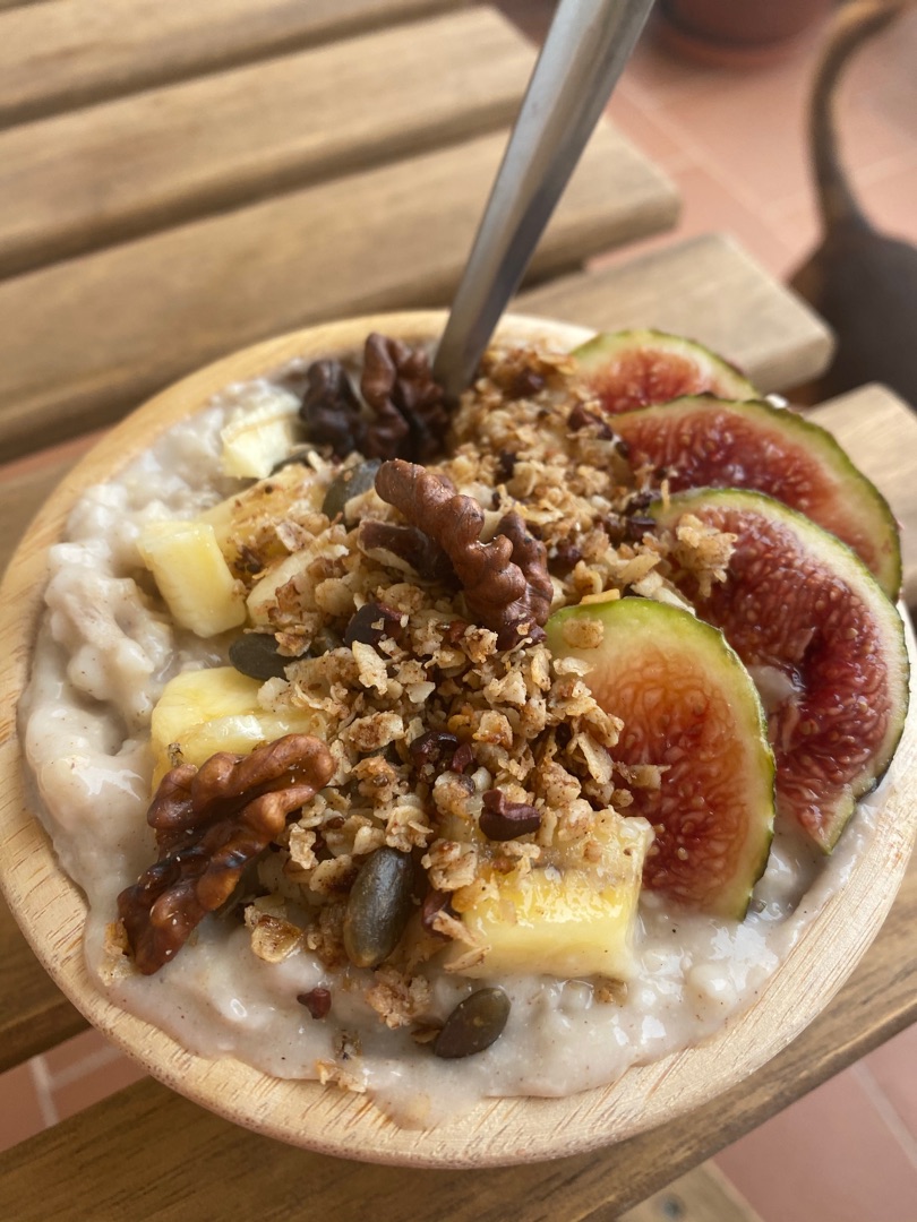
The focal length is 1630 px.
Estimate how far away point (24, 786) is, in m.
0.211
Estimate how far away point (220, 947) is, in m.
0.199
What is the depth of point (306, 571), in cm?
21.7
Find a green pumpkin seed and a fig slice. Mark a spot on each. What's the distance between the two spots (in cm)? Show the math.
Green pumpkin seed: pixel (378, 906), depth: about 19.5 cm
Fig slice: pixel (685, 742), depth: about 21.8 cm
Offset across the image: about 4.4 cm
Depth offset = 21.8 - 19.5 = 2.3 cm
Straight-line distance = sqrt(offset across the image^2 + depth offset^2) = sqrt(4.4^2 + 2.3^2) = 5.0 cm
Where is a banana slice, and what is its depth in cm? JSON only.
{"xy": [563, 913], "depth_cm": 19.6}
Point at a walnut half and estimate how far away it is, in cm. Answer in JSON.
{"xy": [213, 837], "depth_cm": 19.9}
